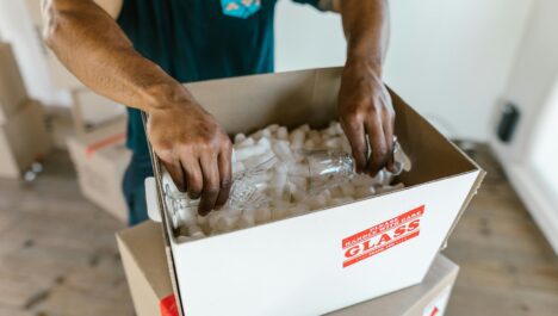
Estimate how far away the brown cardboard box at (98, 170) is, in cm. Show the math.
Endpoints: (108, 123), (125, 222)
True span ≈ 36.8 cm
Span in the image = sqrt((125 - 108)^2 + (222 - 123)^2) = 100 px
Focal length ≈ 440 px
Depth = focal length * true span / span in the image = 440 * 36.8 / 100 = 161.9 cm
